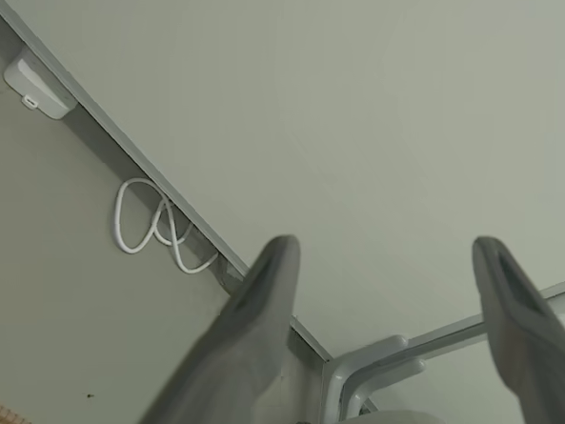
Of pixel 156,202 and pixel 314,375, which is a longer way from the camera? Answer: pixel 314,375
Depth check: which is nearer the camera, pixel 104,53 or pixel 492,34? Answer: pixel 492,34
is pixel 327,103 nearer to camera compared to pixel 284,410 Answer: yes
